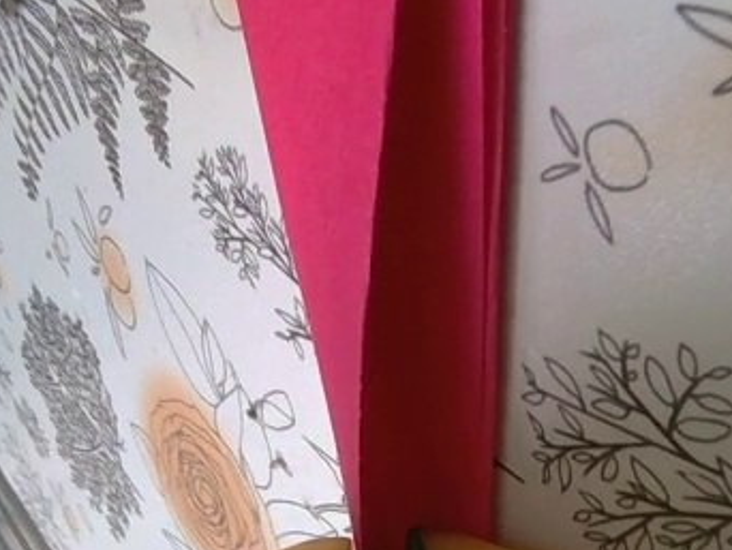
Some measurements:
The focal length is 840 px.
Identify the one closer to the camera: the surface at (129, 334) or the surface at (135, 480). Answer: The surface at (129, 334).
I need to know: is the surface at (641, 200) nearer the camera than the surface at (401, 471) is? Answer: Yes.
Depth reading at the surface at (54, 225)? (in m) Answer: 0.166 m.
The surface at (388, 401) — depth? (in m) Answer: 0.087 m.
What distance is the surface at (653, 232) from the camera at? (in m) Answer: 0.063 m.
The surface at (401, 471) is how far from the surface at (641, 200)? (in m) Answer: 0.041 m.
